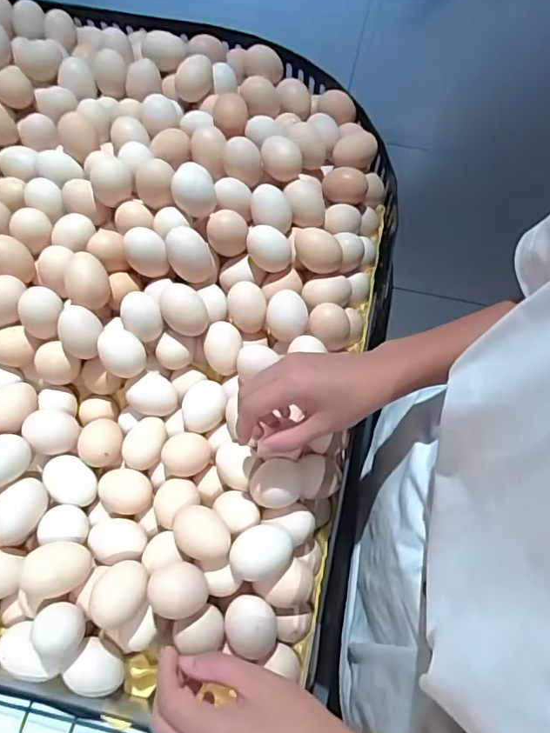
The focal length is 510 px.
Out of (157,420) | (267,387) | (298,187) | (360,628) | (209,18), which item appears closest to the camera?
(267,387)

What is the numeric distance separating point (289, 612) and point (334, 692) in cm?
12.3

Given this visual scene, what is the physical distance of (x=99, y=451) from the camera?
47.3cm

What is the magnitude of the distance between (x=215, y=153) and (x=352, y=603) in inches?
19.48

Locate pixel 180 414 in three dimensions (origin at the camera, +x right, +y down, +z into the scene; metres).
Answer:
(-0.098, 0.050, 0.523)

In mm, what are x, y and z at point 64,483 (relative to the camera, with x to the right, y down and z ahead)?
(-197, 110, 470)

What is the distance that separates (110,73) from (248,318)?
1.158 feet

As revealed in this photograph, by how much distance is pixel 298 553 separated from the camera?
46.4 cm

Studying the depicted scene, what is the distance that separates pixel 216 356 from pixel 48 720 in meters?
0.356

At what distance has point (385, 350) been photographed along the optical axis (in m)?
0.408

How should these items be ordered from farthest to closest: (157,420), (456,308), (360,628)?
(456,308) > (157,420) > (360,628)

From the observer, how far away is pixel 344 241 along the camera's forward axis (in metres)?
0.558

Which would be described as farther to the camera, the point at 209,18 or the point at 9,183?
the point at 209,18

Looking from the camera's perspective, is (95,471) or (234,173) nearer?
(95,471)

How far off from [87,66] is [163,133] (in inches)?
5.93

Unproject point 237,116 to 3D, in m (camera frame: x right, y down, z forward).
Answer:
(-0.044, -0.289, 0.593)

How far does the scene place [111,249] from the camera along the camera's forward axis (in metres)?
0.518

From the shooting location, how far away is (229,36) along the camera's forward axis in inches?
27.05

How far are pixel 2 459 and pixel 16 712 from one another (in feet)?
0.714

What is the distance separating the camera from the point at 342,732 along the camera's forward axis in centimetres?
30.3

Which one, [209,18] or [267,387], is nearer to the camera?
[267,387]

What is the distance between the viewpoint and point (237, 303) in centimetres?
52.6

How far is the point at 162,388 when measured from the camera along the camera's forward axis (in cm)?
51.4
